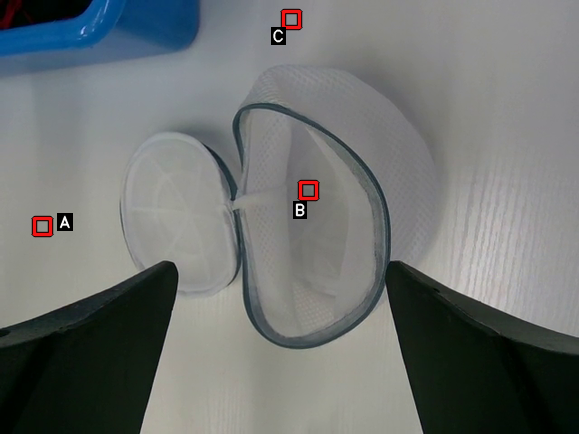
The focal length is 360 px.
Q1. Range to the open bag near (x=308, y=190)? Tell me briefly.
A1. The open bag near (x=308, y=190) has a depth from the camera of 31.1cm.

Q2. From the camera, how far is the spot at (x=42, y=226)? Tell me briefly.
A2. The spot at (x=42, y=226) has a depth from the camera of 44.8cm.

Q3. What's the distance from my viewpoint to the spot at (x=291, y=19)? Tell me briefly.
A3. From where the picture was taken, the spot at (x=291, y=19) is about 29.8cm away.

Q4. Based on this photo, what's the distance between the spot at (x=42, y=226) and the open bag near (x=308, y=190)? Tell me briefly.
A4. Straight-line distance, the spot at (x=42, y=226) to the open bag near (x=308, y=190): 36.0cm.

